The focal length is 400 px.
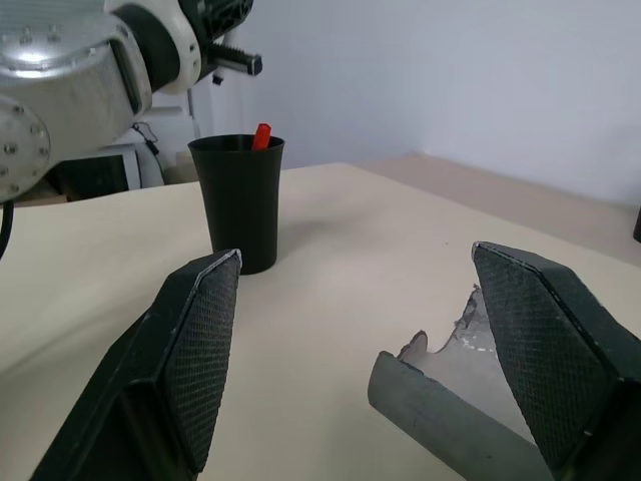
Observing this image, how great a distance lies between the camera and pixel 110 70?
203 mm

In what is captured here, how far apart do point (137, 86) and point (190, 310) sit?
0.20 meters

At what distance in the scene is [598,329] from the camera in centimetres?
6.2

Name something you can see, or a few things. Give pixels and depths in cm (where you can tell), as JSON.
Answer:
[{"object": "red-capped marker", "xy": [260, 135], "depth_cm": 31.4}, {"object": "black cup", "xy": [238, 197]}]

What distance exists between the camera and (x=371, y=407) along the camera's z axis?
0.733 ft

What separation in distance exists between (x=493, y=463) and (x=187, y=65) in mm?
272

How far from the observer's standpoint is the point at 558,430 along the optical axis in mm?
67

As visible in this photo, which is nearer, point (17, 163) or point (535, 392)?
point (535, 392)

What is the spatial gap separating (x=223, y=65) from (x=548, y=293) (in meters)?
0.26

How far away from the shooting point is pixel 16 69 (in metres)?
0.18

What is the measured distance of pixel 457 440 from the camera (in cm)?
18.1

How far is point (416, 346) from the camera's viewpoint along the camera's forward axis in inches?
9.31

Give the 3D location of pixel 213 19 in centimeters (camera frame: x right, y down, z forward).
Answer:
(-6.6, -14.4, 25.5)

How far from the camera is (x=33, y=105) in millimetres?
183

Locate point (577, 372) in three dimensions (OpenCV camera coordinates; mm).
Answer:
(41, 21, 62)

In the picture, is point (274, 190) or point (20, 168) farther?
point (274, 190)

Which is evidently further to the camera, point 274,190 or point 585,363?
point 274,190
